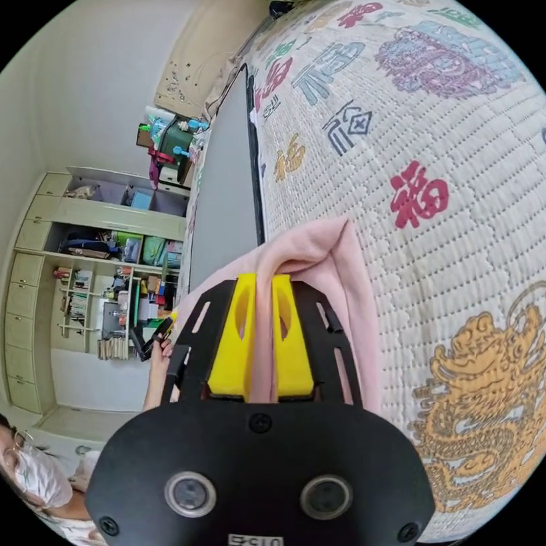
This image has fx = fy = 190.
<question>Is the camera closer to pixel x=153, y=253 than to pixel x=355, y=213?
[a] Yes
[b] No</question>
<answer>[b]</answer>
<question>distance from camera to pixel x=240, y=226?
[a] 0.08 m
[b] 0.36 m
[c] 0.17 m
[d] 0.04 m</question>
<answer>[b]</answer>
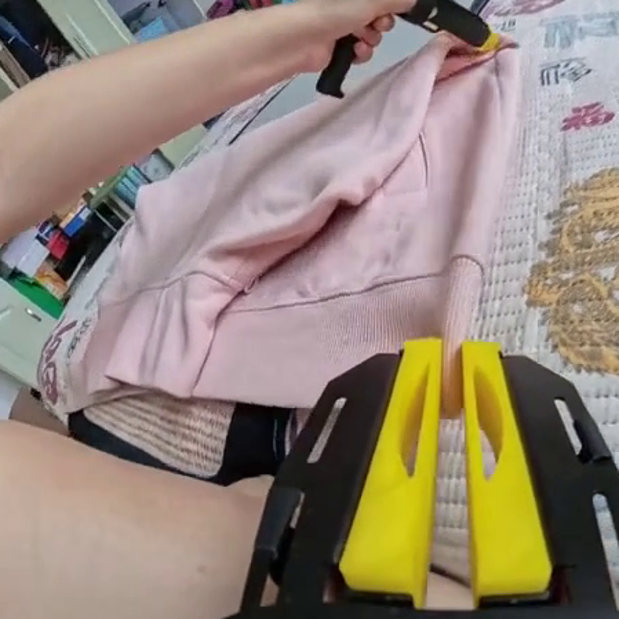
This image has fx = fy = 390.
<question>Is the camera closer to pixel x=366, y=119 than to pixel x=94, y=349?
[a] Yes
[b] No</question>
<answer>[a]</answer>
<question>distance from camera to pixel x=108, y=235?
[a] 1.85 m
[b] 2.77 m</question>
<answer>[b]</answer>
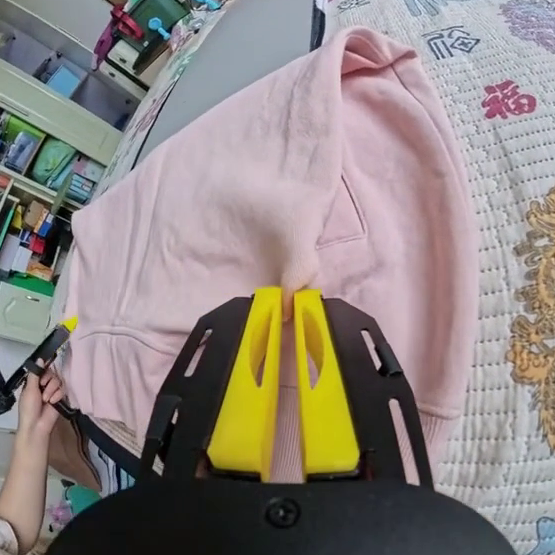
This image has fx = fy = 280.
<question>Is the camera closer to pixel x=441, y=109 than to pixel x=457, y=468?
[a] Yes
[b] No</question>
<answer>[b]</answer>
<question>distance from camera to pixel x=240, y=188?
[a] 0.25 m
[b] 0.05 m
[c] 0.12 m
[d] 0.02 m</question>
<answer>[a]</answer>
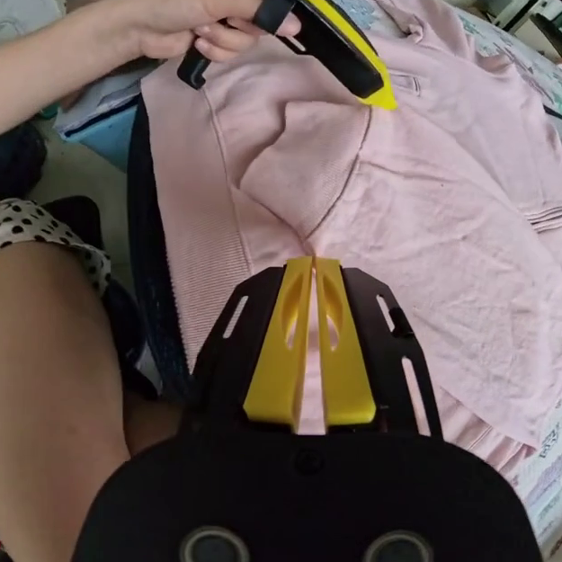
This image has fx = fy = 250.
<question>distance from camera to pixel x=158, y=100?
[a] 0.25 m
[b] 0.54 m</question>
<answer>[a]</answer>
